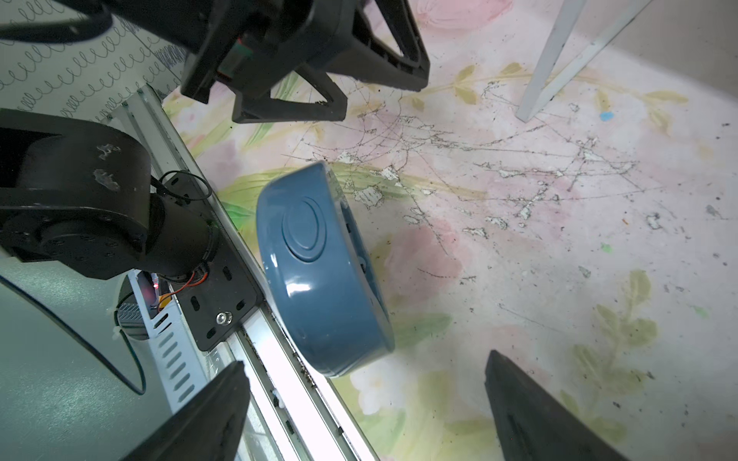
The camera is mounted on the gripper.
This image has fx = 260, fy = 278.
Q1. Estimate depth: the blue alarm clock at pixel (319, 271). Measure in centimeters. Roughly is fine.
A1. 11

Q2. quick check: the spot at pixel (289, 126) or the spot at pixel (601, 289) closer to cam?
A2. spot at pixel (601, 289)

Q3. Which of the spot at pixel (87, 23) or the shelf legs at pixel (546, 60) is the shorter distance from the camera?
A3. spot at pixel (87, 23)

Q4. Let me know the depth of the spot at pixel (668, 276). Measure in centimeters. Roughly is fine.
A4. 18

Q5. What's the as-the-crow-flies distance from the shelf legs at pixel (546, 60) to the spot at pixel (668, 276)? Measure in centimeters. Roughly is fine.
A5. 17

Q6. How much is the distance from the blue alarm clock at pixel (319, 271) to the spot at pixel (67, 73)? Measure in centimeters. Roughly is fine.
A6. 49

